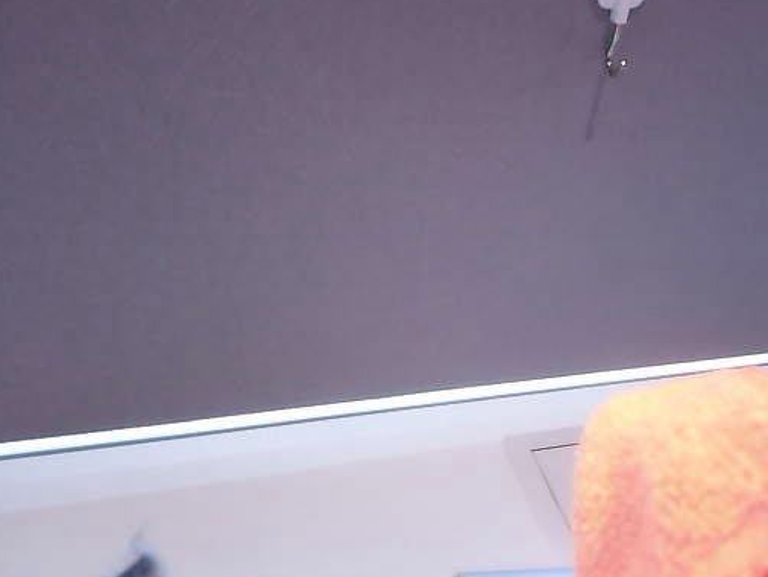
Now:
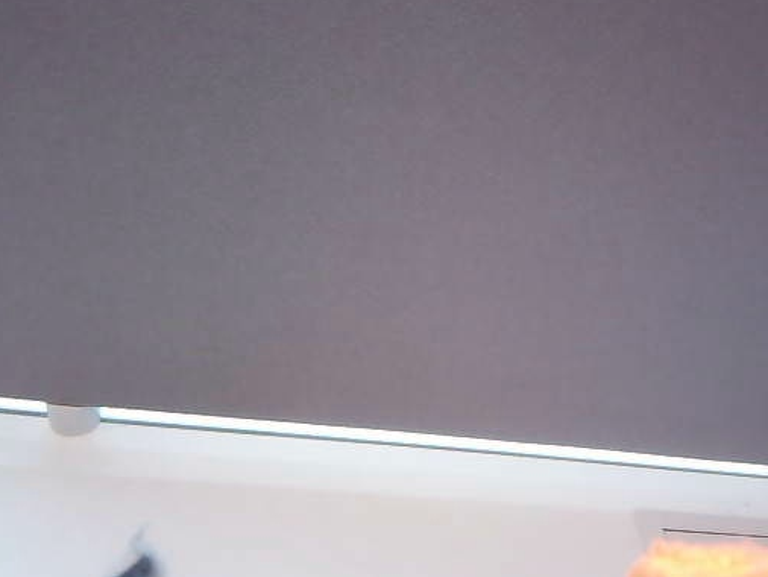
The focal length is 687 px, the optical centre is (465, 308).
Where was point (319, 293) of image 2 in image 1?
[115, 286]
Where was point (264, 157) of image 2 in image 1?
[4, 147]
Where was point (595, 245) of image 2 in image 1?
[396, 183]
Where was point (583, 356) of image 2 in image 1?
[416, 298]
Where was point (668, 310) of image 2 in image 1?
[486, 237]
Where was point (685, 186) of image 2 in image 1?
[467, 108]
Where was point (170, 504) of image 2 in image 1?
[7, 541]
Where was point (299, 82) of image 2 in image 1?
[19, 59]
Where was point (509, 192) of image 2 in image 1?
[290, 142]
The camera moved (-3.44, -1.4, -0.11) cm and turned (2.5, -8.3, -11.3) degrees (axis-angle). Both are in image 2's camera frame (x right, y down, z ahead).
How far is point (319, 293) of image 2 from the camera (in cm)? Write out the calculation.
Same point in image 1: (115, 286)
Lens distortion: small
Without the rotation = (115, 286) rotated by (-2.5, 8.3, 11.3) degrees = (240, 262)
Disparity in x = 240 − 319 = -79 px
Pixels from centre = 240 − 465 = -225 px
Depth = (focal length × move right − pixels from centre × move ahead) ÷ disparity = (687 × (-3.44) − (-225) × (-0.11)) ÷ (-79) = (-2363.28 − 24.75) ÷ (-79) = -2388.03 ÷ (-79) = 30.2 cm
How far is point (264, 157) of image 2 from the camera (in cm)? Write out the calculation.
Same point in image 1: (4, 147)
Lens distortion: small
Without the rotation = (4, 147) rotated by (-2.5, 8.3, 11.3) degrees = (173, 119)
Disparity in x = 173 − 264 = -91 px
Pixels from centre = 173 − 465 = -292 px
Depth = (focal length × move right − pixels from centre × move ahead) ÷ disparity = (687 × (-3.44) − (-292) × (-0.11)) ÷ (-91) = (-2363.28 − 32.12) ÷ (-91) = -2395.4 ÷ (-91) = 26.3 cm
